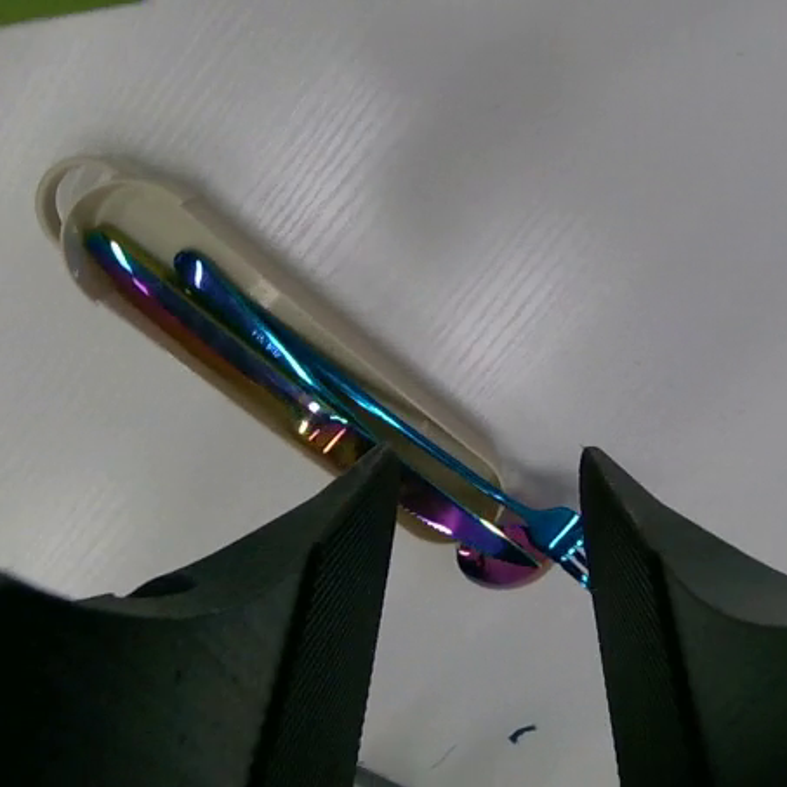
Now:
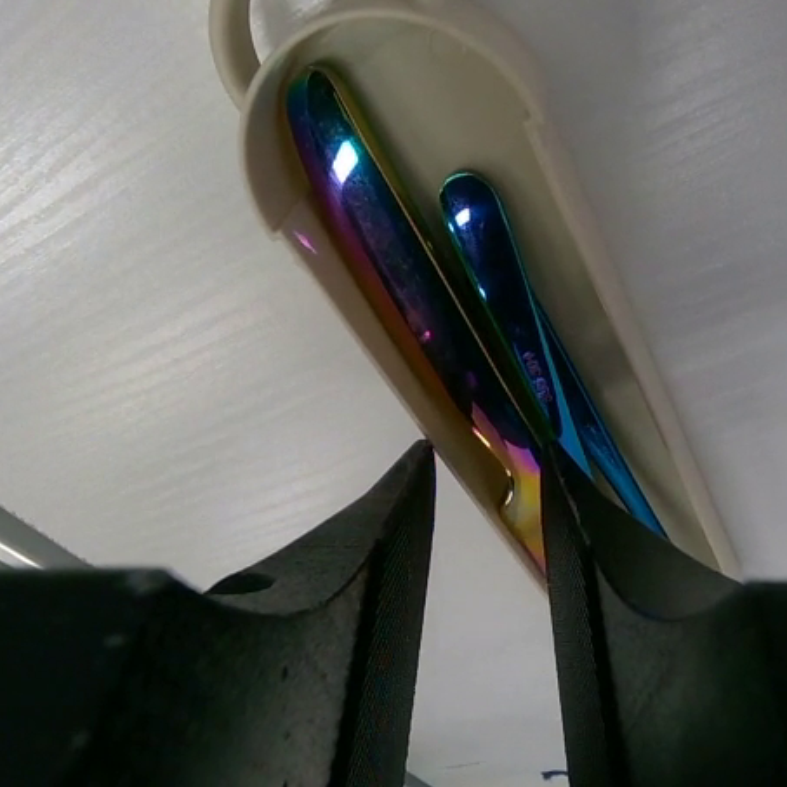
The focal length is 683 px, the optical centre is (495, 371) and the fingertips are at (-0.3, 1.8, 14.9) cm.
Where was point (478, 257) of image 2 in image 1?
[206, 288]
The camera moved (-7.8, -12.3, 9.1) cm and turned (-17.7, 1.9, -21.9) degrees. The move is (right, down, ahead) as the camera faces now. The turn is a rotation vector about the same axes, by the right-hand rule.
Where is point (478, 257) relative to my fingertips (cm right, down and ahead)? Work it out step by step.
Same point in image 1: (206, 288)
Lens distortion: small
Without the rotation = (206, 288) rotated by (17.7, -1.9, 21.9) degrees = (245, -66)
Shift in y = -66 - 257 = -323 px
Pixels from centre = -66 - 371 = -437 px
Depth = (focal length × move down - pixels from centre × move ahead) / shift = (683 × (-12.3) - (-437) × 9.1) / (-323) = (-8400.9 - (-3976.7)) / (-323) = -4424.2 / (-323) = 13.7 cm
Right of the camera = (x - centre x) × depth / focal length = (478 - 495) × 13.7 / 683 = -0.3 cm
Down from the camera = (y - centre y) × depth / focal length = (257 - 371) × 13.7 / 683 = -2.3 cm
From the fingertips = (right, down, depth) - fingertips = (-0.3, -2.3, 13.7) - (-0.3, 1.8, 14.9) = (0.0, -4.1, -1.2) cm
Between the fingers? no
